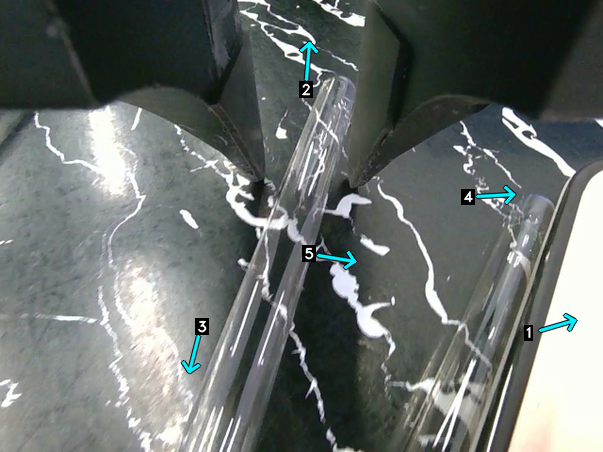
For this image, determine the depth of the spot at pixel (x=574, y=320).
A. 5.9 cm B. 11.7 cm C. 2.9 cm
B
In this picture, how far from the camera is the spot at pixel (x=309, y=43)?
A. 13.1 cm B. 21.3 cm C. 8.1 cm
B
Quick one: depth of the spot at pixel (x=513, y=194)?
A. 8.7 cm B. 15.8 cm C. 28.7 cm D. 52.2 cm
B
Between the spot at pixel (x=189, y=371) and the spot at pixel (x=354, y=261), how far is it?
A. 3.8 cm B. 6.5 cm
B
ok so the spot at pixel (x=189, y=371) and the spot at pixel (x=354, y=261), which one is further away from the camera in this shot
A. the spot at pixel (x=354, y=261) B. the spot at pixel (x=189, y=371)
A
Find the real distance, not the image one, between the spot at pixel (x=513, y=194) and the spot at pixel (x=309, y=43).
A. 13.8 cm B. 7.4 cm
A
